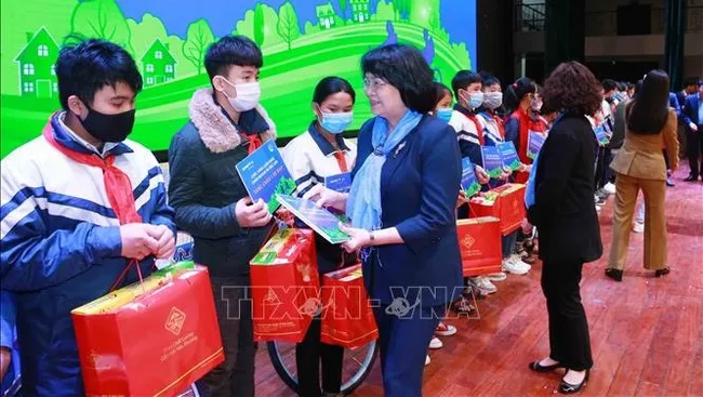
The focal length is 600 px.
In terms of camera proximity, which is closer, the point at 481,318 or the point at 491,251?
the point at 491,251

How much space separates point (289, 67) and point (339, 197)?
1800mm

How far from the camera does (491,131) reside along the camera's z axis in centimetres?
393

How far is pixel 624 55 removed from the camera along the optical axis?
15.5 metres

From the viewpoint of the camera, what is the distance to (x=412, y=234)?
1.67 meters

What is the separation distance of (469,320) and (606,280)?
131cm

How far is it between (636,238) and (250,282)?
4490 millimetres

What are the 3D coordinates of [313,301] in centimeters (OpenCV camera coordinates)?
(-13, 35, 208)

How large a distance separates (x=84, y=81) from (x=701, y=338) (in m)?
3.27

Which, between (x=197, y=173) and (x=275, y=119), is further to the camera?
(x=275, y=119)

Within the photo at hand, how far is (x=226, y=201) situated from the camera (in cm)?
193

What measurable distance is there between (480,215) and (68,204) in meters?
2.33

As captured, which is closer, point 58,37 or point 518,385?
point 58,37

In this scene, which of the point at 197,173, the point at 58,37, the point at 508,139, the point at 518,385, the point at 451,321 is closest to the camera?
the point at 197,173

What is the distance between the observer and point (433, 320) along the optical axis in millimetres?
1816

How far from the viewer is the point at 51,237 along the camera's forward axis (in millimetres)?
1309

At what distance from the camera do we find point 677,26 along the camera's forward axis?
1109 centimetres

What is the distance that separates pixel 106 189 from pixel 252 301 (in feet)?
2.27

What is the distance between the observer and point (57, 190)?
4.38 feet

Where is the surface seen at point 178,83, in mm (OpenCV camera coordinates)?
(-844, -561, 2957)

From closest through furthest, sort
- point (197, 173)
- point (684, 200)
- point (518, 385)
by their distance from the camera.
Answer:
1. point (197, 173)
2. point (518, 385)
3. point (684, 200)

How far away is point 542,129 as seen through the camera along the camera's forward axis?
4.50 meters

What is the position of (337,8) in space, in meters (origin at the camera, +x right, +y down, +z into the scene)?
(-0.09, -1.29, 4.09)
